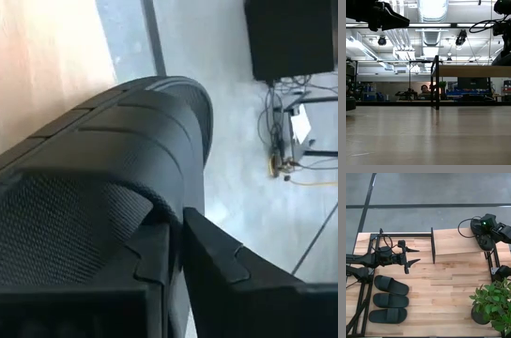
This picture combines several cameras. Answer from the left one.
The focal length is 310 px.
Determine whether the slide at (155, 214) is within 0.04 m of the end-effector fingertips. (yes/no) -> Yes
